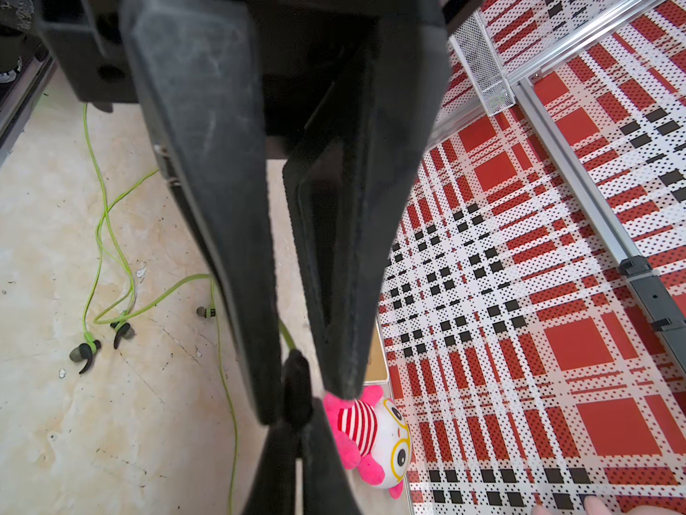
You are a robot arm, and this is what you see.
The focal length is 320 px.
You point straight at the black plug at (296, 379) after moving 0.0 inches left and 0.6 inches up.
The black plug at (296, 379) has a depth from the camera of 3.6 inches.
